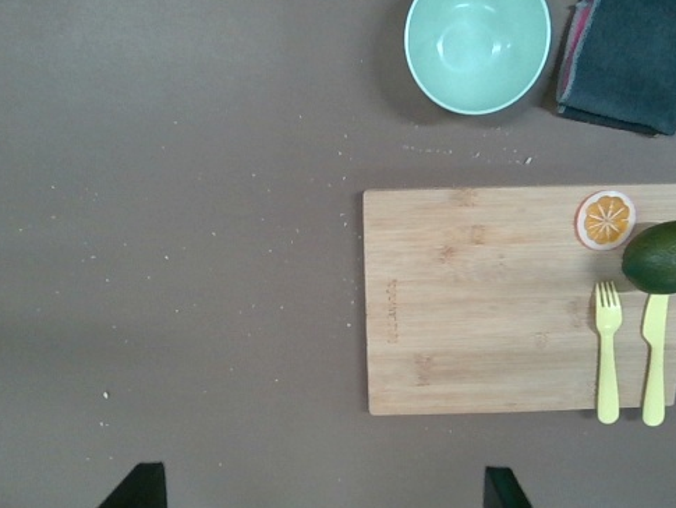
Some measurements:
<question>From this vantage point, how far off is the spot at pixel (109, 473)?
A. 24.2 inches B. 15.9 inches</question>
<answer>A</answer>
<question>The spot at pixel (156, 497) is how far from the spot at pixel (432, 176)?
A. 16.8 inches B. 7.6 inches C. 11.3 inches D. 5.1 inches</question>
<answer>A</answer>
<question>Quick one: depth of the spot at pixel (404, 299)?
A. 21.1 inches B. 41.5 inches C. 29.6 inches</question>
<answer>A</answer>
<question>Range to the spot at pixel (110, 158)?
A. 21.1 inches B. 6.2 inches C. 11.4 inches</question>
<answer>A</answer>
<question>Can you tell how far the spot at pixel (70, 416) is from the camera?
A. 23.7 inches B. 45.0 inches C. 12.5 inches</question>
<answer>A</answer>
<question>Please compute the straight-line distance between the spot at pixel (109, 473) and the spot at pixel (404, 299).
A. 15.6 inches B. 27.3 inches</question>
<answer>A</answer>
